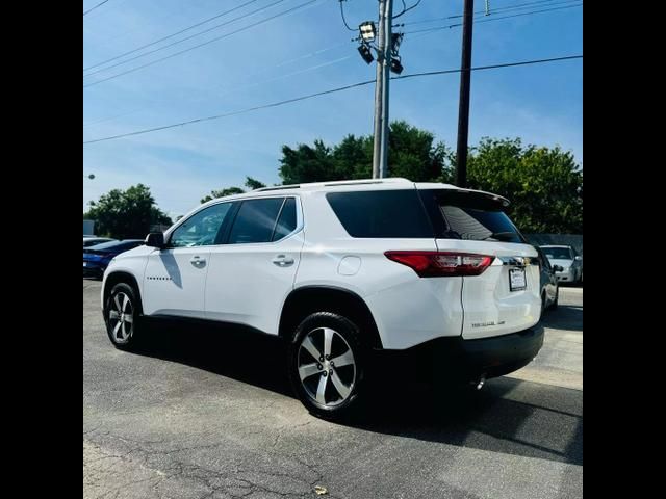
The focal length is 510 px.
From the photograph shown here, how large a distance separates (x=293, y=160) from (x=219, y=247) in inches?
1809

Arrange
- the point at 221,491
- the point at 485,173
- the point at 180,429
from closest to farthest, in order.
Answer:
the point at 221,491
the point at 180,429
the point at 485,173

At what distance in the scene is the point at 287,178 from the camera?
4947cm

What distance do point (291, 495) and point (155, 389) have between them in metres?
2.23

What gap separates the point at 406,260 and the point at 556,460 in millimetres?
1546

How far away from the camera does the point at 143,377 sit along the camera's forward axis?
15.7ft

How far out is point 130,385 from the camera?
4543 mm

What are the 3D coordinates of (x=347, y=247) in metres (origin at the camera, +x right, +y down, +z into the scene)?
(0.10, -0.01, 3.77)

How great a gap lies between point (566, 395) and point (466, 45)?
11.2m

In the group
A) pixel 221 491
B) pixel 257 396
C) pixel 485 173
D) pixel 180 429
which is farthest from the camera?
pixel 485 173

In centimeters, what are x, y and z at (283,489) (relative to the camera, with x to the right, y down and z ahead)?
(-26, 126, 271)

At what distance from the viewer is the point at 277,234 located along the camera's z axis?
4.34m

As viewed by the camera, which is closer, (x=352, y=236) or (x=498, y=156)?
(x=352, y=236)

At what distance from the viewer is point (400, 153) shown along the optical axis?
38531mm

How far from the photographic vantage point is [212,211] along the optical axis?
5.11 metres

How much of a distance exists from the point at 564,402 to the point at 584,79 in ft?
13.4

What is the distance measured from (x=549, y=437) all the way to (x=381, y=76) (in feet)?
38.9

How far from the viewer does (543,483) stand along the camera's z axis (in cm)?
285

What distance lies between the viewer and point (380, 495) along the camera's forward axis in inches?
105

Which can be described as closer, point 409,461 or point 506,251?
point 409,461

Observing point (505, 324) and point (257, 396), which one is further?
point (257, 396)

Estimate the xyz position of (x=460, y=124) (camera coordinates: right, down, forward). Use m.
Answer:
(3.27, -3.21, 13.15)

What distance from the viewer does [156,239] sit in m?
5.28
